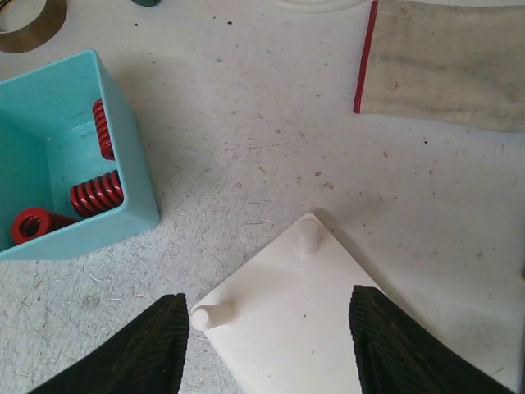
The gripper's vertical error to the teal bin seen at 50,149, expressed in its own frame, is 2.7 cm down.
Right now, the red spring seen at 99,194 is 21.4 cm from the gripper tips.
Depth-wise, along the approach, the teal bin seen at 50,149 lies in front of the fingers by 22.3 cm.
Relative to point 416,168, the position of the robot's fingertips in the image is lower.
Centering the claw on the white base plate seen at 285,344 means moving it 1.5 cm right and 12.2 cm down.
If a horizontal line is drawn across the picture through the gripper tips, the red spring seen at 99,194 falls above it.
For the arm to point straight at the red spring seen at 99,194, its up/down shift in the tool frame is 4.4 cm down.
